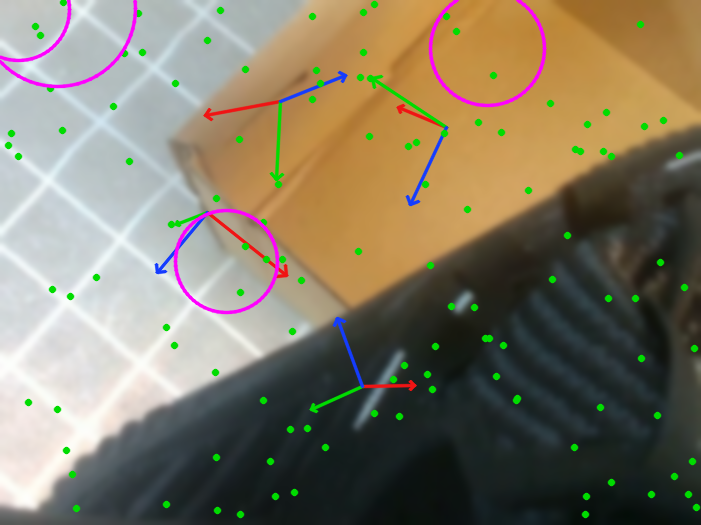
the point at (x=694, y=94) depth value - 40.2 centimeters.
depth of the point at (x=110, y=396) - 37.6 centimeters.
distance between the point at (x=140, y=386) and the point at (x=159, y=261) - 6.1 centimeters.
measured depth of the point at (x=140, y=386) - 37.7 centimeters.
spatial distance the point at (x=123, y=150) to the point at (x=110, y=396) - 12.2 centimeters.
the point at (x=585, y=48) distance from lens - 41.6 centimeters.
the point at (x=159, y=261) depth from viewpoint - 39.1 centimeters.
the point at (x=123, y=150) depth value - 40.5 centimeters.
